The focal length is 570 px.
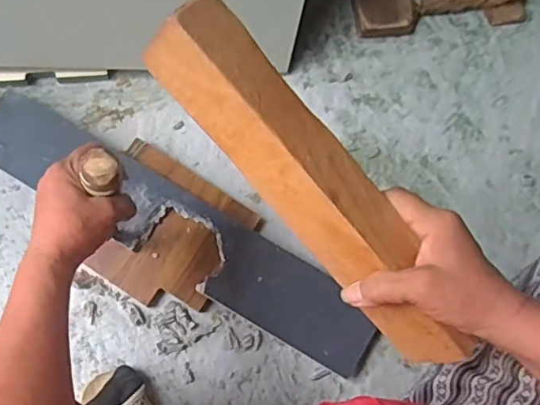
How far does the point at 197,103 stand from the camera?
0.388 metres

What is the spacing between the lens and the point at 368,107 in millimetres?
779

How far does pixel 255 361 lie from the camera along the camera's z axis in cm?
67.3

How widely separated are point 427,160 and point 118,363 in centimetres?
46.3

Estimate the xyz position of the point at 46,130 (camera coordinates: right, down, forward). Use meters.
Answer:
(-0.277, -0.090, 0.678)

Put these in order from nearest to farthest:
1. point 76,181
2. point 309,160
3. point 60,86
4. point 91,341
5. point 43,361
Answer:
point 43,361
point 309,160
point 76,181
point 91,341
point 60,86

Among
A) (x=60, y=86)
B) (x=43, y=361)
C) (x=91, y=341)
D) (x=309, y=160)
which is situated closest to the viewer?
(x=43, y=361)

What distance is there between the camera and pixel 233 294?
654 millimetres

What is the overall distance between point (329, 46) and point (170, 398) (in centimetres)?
49.6

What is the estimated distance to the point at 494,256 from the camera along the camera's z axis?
2.474 ft

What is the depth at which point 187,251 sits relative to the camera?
2.205ft

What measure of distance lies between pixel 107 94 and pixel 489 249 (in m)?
0.519

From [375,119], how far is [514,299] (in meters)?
0.418

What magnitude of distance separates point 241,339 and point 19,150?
13.95 inches

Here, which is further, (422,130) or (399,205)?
(422,130)

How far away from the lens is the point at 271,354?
67.9cm

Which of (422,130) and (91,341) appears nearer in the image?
(91,341)

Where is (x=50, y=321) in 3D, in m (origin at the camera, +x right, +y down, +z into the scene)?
(-0.149, 0.081, 0.362)

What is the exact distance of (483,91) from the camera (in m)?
0.805

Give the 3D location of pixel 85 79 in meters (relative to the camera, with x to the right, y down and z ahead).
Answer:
(-0.244, -0.163, 0.733)

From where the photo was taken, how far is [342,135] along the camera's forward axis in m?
0.763

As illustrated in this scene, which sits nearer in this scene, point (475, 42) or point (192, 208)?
point (192, 208)

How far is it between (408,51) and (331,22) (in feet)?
0.356
